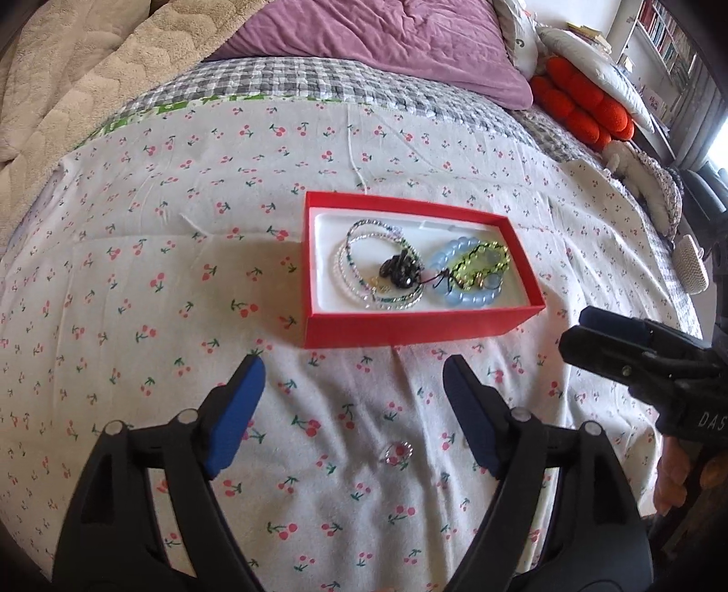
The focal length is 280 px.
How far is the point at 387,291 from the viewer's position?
17.7cm

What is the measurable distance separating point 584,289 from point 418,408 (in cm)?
29.8

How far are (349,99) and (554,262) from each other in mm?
338

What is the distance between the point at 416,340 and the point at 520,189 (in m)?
0.275

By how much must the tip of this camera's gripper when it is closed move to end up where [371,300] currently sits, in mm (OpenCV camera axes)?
(12, -27, 42)

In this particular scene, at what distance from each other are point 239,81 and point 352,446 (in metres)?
0.423

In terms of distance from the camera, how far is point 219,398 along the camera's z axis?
0.079 metres

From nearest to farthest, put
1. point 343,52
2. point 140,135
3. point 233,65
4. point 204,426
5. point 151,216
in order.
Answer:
point 204,426 → point 151,216 → point 140,135 → point 233,65 → point 343,52

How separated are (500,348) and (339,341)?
0.143 metres

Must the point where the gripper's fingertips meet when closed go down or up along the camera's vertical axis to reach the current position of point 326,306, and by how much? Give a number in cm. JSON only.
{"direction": "up", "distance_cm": 2.3}

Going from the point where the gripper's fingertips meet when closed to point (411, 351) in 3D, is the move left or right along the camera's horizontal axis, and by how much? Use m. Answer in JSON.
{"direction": "right", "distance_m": 0.043}

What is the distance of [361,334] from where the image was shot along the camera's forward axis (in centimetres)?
16.9

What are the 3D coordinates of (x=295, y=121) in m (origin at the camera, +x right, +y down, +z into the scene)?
(-0.064, -0.189, 0.277)

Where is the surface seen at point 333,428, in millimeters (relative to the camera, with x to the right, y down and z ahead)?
(-12, 89, 162)

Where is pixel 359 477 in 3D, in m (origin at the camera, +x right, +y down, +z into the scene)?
(0.005, 0.122, 0.150)

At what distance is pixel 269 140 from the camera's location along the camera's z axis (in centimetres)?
27.2

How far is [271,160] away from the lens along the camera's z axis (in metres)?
0.264

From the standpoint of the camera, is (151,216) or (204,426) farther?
(151,216)

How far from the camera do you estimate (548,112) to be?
0.587m

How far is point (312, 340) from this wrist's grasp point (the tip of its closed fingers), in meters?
0.048

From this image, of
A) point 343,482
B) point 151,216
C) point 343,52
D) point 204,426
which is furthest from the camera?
point 343,52

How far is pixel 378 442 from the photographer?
0.532ft

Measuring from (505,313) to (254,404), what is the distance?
6.48 inches

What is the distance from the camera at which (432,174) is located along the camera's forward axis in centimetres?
30.0

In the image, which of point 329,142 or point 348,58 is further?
point 348,58

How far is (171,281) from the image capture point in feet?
0.590

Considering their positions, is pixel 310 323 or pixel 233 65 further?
pixel 233 65
